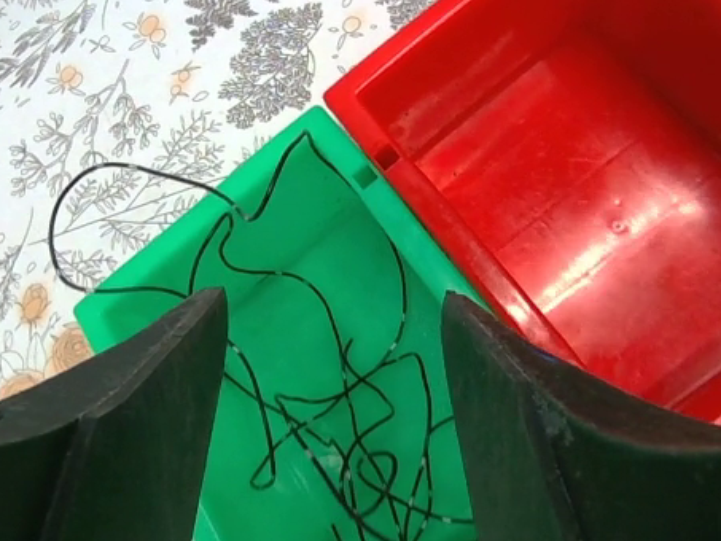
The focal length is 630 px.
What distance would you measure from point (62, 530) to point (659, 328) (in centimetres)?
23.0

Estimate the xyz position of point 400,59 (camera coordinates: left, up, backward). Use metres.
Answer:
(-0.014, 0.072, -0.209)

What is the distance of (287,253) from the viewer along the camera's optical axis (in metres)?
0.271

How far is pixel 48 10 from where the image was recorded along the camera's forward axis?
36.4 centimetres

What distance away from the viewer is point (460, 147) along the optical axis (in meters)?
0.273

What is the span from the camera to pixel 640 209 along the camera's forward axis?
25.1 centimetres

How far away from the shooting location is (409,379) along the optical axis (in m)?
0.265

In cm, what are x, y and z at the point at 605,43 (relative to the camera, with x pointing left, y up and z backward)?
(-10.3, 9.5, -25.9)

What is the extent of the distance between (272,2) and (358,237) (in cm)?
14.1

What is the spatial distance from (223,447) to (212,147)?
0.154 m

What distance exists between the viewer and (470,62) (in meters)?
0.236

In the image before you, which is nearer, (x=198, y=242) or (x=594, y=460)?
(x=594, y=460)

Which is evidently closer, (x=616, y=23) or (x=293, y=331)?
(x=616, y=23)

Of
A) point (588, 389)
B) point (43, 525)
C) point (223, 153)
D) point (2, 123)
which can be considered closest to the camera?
point (43, 525)

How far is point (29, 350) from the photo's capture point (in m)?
0.327

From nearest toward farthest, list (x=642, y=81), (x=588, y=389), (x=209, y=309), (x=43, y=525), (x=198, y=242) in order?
(x=43, y=525)
(x=588, y=389)
(x=209, y=309)
(x=198, y=242)
(x=642, y=81)

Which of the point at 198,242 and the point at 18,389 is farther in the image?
the point at 18,389

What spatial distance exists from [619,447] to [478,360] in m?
0.053

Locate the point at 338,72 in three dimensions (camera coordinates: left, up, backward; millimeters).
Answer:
(11, 98, -303)

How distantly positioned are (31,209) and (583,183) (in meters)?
0.290

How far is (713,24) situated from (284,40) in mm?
198

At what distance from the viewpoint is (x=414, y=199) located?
0.200m

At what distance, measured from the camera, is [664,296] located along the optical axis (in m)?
0.243
